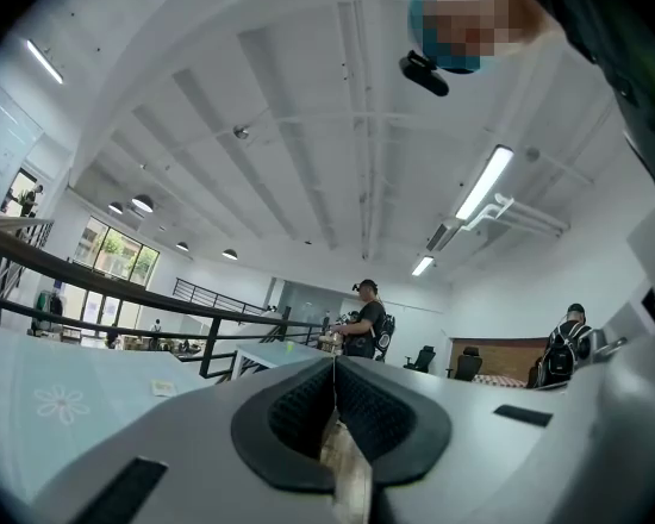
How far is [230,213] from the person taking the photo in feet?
17.142

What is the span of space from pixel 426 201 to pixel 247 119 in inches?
130.01

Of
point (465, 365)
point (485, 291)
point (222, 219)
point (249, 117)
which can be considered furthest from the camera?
point (222, 219)

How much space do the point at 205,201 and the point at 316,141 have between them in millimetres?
4118

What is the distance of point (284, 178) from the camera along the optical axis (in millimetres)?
3665

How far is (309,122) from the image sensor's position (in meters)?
2.242

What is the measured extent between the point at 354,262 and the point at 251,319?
4540 millimetres

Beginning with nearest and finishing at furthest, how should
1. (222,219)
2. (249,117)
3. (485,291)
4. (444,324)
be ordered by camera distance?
(249,117)
(485,291)
(444,324)
(222,219)

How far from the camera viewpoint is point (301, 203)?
14.479ft

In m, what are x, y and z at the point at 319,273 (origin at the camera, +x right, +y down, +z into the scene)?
(-0.257, 0.369, 5.879)

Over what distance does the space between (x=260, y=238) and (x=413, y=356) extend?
656.1 centimetres

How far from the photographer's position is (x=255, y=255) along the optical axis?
250.05 inches

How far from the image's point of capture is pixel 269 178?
3.752 meters

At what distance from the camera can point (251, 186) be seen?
382.5 centimetres

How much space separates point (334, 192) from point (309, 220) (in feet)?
5.557

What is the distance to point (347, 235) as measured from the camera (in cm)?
520.9

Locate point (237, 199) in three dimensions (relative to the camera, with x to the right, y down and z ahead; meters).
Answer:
(-2.533, -1.782, 4.682)

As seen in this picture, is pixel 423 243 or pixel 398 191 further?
pixel 423 243

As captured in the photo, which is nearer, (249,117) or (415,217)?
(249,117)

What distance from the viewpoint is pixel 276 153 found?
3.010m

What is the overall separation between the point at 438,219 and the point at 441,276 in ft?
9.400

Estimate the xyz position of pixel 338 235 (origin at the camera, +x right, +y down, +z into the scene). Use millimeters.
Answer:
(337, -813, 5367)

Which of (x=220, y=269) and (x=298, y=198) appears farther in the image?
(x=220, y=269)
